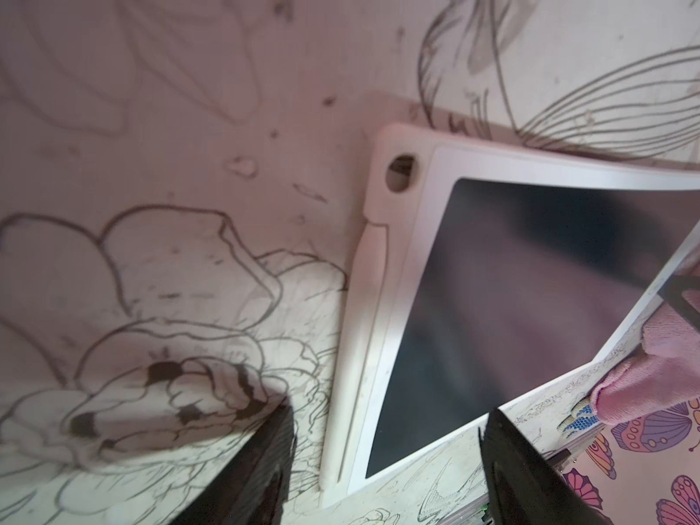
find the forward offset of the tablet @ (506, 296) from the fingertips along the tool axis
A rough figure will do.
4 centimeters

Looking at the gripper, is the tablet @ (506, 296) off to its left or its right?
right

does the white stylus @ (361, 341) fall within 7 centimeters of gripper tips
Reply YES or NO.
YES

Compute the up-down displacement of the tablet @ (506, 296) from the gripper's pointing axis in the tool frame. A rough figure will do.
up by 2 centimeters

